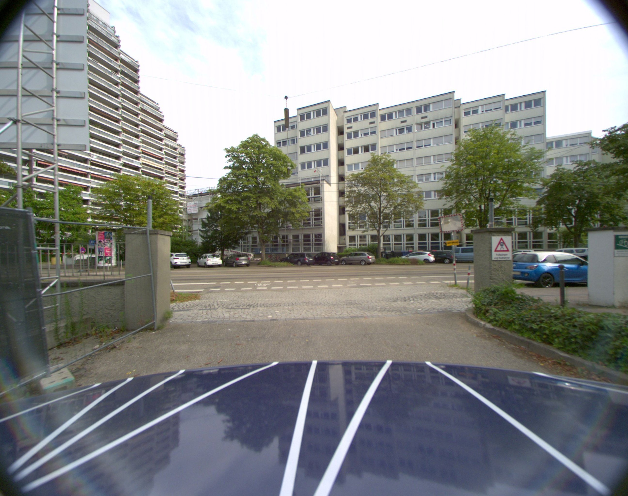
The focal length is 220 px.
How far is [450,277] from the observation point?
12750 millimetres

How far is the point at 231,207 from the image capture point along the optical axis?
72.8ft

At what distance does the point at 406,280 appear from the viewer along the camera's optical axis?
468 inches

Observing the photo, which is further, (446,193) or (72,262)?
(446,193)

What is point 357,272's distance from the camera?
16579 millimetres

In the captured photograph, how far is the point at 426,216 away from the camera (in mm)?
35001

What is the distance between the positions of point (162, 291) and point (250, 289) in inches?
245

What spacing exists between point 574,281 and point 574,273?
35 centimetres

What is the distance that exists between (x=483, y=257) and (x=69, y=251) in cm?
851

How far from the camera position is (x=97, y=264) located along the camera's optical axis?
4.29m

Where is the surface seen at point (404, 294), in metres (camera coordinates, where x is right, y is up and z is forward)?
(3.54, -1.74, 8.73)

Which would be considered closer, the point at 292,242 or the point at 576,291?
the point at 576,291

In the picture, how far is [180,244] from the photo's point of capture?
1239 inches

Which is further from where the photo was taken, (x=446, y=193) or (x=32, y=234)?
(x=446, y=193)

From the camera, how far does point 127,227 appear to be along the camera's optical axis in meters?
24.0

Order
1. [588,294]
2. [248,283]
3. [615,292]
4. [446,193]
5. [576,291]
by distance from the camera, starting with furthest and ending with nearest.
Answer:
[446,193]
[248,283]
[576,291]
[588,294]
[615,292]

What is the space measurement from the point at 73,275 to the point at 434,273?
1670 cm

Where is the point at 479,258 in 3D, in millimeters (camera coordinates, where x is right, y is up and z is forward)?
(3778, -176, 5075)

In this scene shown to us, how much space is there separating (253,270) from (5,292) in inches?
697

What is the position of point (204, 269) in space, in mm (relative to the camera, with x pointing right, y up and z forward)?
(-10978, -1909, 21799)

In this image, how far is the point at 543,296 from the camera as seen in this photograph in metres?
7.41

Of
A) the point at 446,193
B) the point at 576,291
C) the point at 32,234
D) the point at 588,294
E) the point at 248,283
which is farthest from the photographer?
the point at 446,193

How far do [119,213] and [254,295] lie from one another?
21.9 metres
